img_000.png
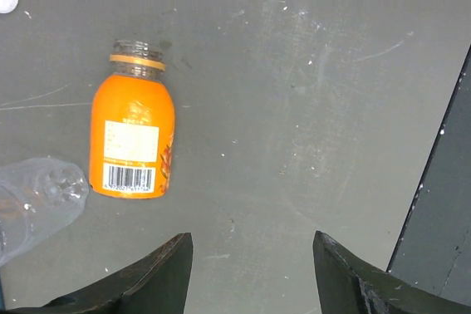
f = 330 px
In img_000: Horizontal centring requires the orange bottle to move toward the right.
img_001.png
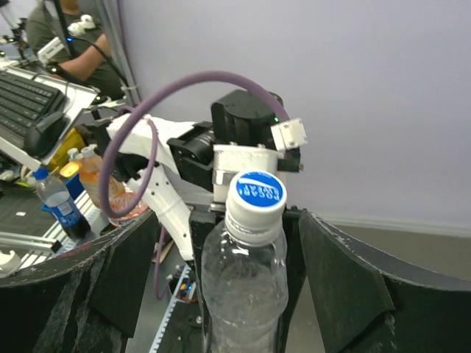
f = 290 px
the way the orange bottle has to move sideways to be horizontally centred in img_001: right.
